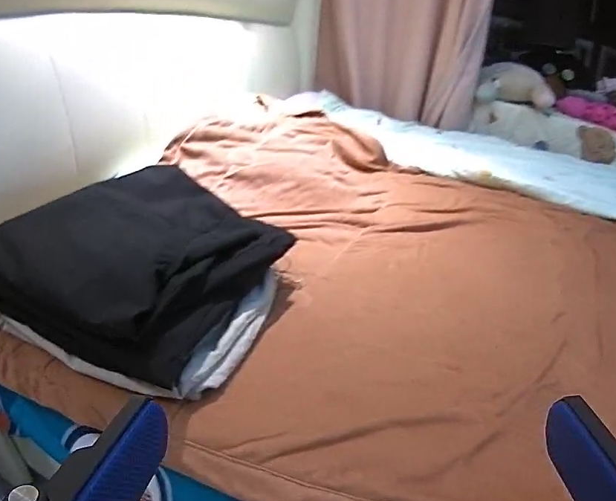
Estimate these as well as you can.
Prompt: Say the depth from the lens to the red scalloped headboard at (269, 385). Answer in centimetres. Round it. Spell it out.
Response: no red scalloped headboard in view

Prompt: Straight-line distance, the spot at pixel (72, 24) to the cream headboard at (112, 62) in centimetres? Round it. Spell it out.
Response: fourteen centimetres

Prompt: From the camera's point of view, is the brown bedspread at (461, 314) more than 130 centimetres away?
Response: no

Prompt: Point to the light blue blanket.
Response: (536, 166)

